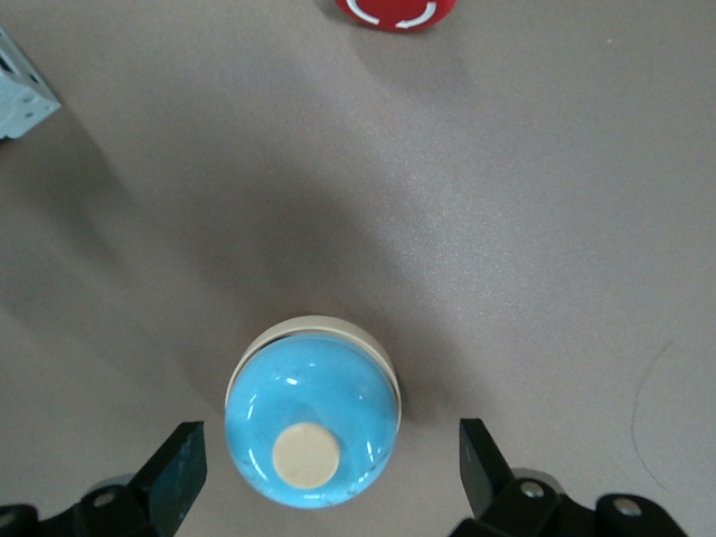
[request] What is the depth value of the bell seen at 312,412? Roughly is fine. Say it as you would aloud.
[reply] Five inches
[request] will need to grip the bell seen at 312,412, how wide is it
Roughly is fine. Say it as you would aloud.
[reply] Two inches
